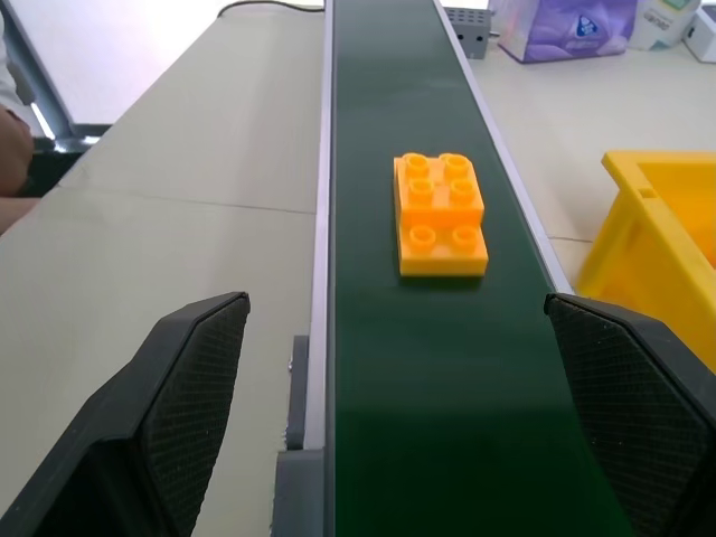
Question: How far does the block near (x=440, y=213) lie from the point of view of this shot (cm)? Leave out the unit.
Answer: 16

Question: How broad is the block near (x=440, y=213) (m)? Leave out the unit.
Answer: 0.03

